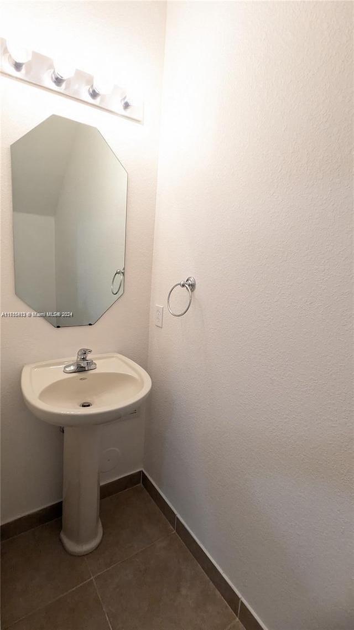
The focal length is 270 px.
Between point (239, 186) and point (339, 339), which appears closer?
point (339, 339)

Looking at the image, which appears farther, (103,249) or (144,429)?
(144,429)

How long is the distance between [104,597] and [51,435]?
2.18 ft

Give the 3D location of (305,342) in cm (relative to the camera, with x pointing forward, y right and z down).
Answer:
(77, 36, 8)

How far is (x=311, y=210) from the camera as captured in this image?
74cm

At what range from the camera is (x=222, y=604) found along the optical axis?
42.6 inches

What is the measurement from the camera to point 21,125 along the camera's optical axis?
1.03 meters

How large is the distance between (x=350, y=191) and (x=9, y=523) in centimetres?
185

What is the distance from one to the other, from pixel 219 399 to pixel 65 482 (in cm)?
81

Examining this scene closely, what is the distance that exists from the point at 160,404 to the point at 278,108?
4.37 ft

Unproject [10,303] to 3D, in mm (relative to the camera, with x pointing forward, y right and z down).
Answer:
(1114, -678, -49)

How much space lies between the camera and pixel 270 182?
839mm

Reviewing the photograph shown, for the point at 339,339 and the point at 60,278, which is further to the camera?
the point at 60,278

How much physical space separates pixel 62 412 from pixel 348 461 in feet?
2.77

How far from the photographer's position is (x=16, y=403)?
1201 millimetres

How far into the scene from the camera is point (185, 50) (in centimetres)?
116

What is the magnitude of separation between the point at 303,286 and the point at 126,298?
2.95 ft

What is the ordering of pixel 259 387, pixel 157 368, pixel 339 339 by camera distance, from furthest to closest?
pixel 157 368 → pixel 259 387 → pixel 339 339

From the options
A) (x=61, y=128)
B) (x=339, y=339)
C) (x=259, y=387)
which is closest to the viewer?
(x=339, y=339)

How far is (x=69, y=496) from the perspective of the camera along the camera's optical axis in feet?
4.02

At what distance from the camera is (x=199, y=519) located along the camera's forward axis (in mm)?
1227

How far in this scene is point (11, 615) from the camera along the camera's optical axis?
1001 millimetres

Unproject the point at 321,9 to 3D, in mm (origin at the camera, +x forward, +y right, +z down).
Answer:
(687, 364, -767)
